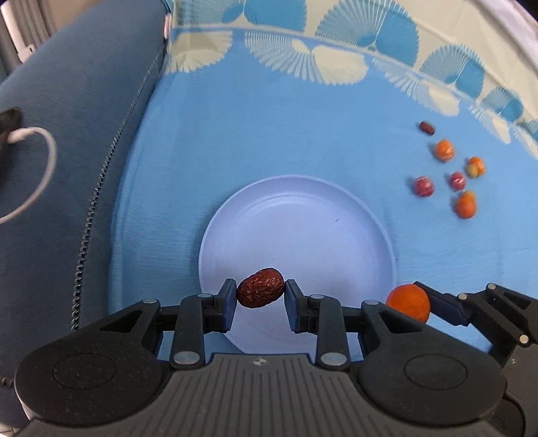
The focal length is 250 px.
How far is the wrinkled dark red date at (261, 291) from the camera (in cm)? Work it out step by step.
Real span ≈ 2.0 cm
Edge pixels: (253, 274), (267, 304)
Span in the image = √((267 - 253)² + (304 - 274)²) = 33 px
Depth = focal length × real span / span in the image = 250 × 2.0 / 33 = 15.2 cm
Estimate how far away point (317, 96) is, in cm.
38.2
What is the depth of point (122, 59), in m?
0.24
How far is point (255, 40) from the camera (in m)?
0.43
